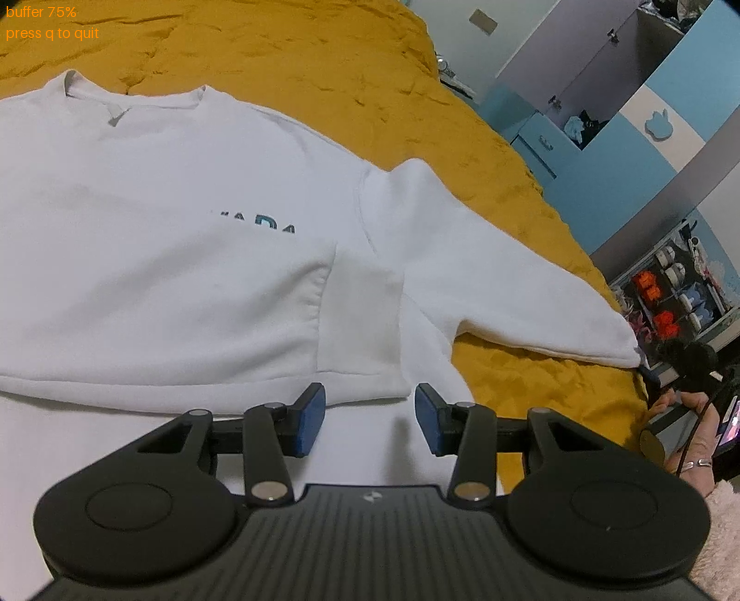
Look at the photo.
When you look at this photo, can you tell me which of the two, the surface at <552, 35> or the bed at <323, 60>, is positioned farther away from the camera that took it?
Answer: surface at <552, 35>
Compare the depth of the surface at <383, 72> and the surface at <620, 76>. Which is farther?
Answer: surface at <620, 76>
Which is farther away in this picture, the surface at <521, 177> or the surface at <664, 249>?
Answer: surface at <664, 249>
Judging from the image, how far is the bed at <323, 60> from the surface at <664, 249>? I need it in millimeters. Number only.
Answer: 1692
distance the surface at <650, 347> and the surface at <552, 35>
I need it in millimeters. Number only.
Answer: 1615
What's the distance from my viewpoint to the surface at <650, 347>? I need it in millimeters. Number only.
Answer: 1304
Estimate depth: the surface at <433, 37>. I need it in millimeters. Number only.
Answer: 1431
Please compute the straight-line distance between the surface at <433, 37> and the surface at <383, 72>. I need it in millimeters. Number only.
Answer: 1278
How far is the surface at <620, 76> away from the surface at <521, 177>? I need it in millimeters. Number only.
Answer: 1691
